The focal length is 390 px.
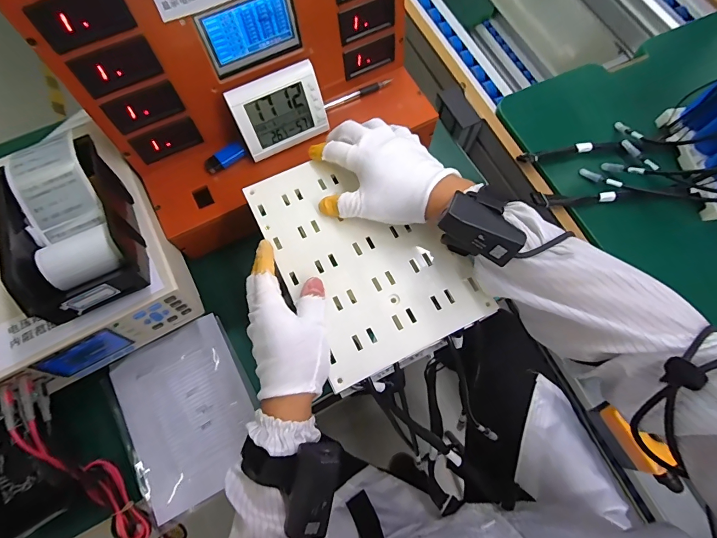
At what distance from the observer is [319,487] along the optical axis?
292mm

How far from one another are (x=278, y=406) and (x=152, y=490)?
0.873 ft

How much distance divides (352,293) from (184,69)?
316mm

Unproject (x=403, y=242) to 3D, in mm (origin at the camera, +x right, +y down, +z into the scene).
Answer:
(46, -27, 399)

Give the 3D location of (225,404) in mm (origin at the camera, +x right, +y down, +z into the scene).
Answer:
(-172, 176, 504)

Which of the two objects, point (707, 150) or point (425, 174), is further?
point (707, 150)

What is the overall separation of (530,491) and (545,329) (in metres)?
0.293

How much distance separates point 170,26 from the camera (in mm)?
396

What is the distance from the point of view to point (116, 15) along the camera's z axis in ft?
1.215

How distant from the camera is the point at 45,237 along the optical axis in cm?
41.2

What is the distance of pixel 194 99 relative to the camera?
466 mm

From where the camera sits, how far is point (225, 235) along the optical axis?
58.3 centimetres

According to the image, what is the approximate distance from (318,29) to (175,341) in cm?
44.2

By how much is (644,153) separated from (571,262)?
0.383 metres

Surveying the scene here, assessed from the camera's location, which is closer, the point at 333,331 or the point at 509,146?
the point at 333,331

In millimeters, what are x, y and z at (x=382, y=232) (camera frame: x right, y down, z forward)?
(25, -38, 402)

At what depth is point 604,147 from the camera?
0.588 metres

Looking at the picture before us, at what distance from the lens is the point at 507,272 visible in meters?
0.347

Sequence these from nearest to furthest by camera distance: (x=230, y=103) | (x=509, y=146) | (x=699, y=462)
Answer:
1. (x=699, y=462)
2. (x=230, y=103)
3. (x=509, y=146)

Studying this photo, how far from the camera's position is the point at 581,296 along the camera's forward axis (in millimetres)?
314

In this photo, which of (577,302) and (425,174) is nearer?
(577,302)

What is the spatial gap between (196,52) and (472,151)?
1.447ft

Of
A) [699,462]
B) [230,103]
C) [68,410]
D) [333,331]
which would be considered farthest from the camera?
[68,410]
